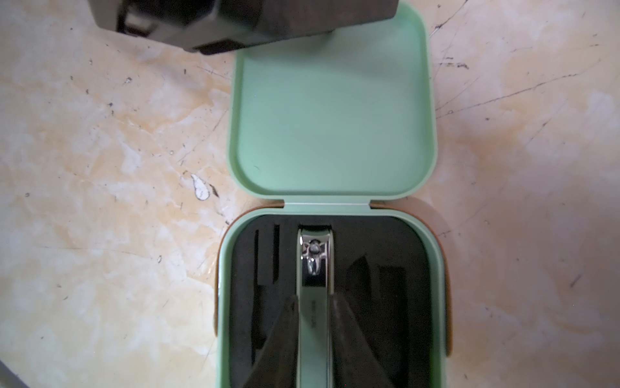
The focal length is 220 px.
**Tell me: right or left, which direction moves the gripper away from the black insert near (369,242)?**
left

**After a forward step of 1.8 centimeters, would the gripper's fingertips sit beyond the black insert near (369,242)?**
no

**Is the mint case near (436,285) beyond a 2.8 centimeters straight-line reach from the fingertips of the gripper?**
yes

**Relative to the silver clipper near (315,268), is the mint case near (436,285) on the left or the right in the image?**
right

**Should the gripper move up or down in the image if it needs to get away from the black insert near (369,242)?**
down

